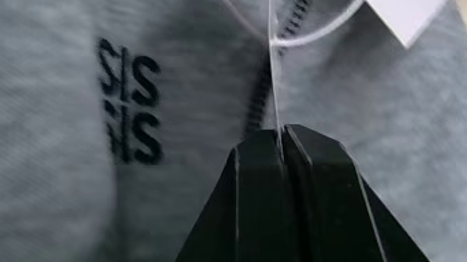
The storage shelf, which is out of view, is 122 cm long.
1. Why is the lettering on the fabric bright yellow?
It is not yellow; the lettering is dark.
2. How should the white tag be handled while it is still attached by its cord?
Gently, without pulling hard on the cord.
3. From the image, estimate how long the dark chest logo seen at (131, 105) really is. A rough figure will do.
0.02 m
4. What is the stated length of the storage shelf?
122 cm
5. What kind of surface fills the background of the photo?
The background is a soft grey fabric that appears to be part of a garment.
